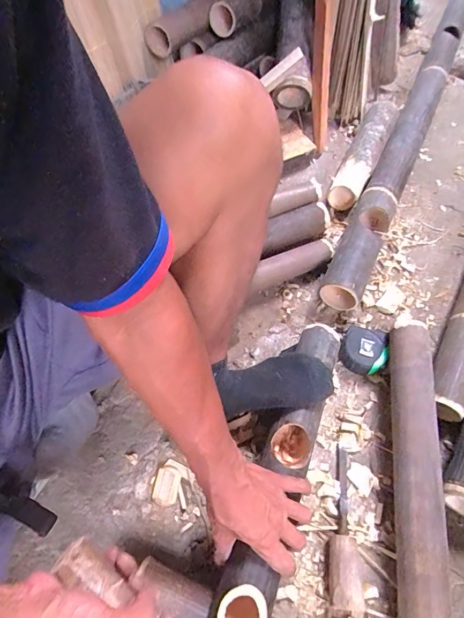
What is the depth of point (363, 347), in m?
0.630
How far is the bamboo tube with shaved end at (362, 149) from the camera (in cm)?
87.0
